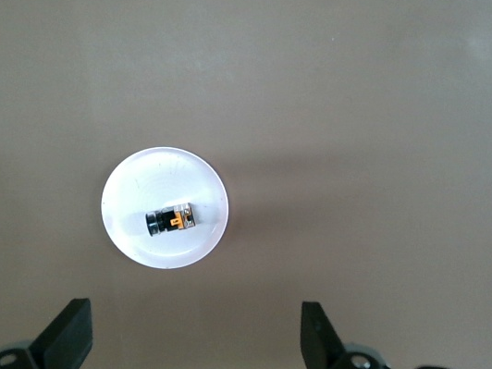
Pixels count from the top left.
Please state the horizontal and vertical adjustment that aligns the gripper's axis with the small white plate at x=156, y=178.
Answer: 8.4 cm to the left, 1.9 cm up
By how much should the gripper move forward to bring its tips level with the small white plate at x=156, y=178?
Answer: 37.3 cm
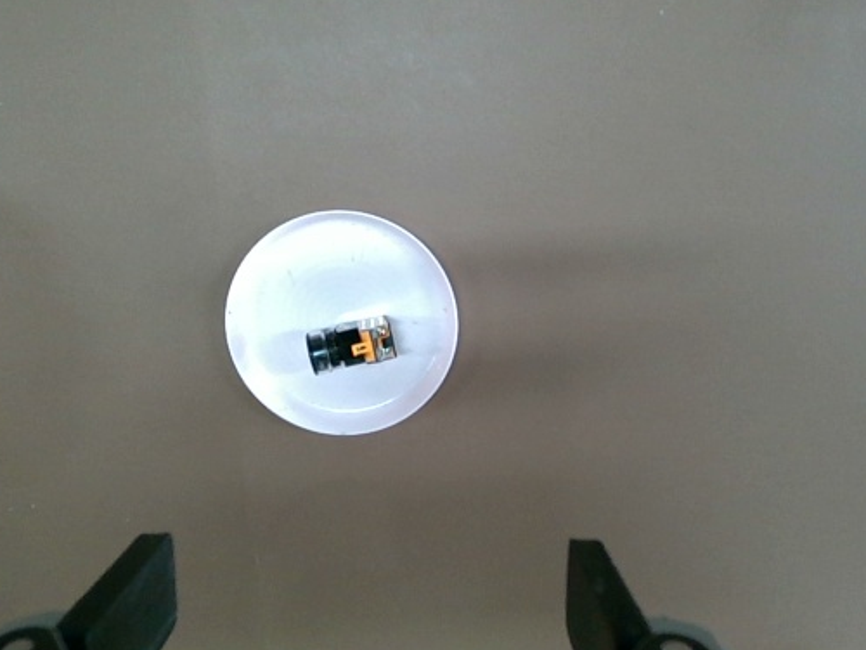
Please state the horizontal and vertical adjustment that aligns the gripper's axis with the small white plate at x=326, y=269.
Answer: 6.2 cm to the left, 4.9 cm up
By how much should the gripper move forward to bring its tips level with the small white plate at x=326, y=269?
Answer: 38.6 cm
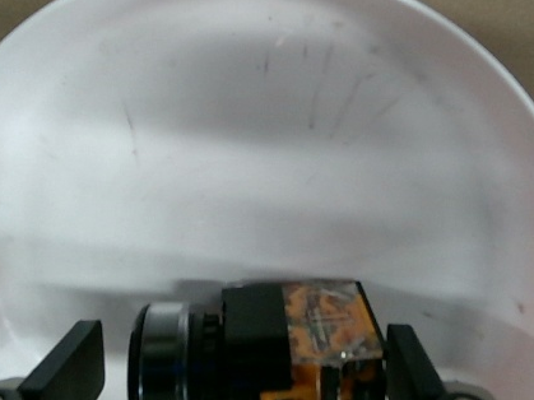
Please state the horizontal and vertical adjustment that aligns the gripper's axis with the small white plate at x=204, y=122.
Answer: 1.2 cm to the left, 7.2 cm up
